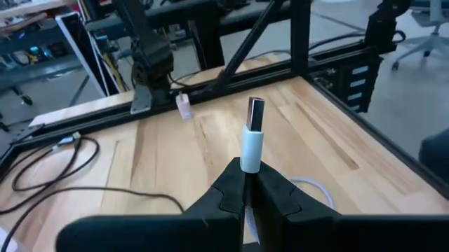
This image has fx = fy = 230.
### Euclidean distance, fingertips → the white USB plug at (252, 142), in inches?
1 in

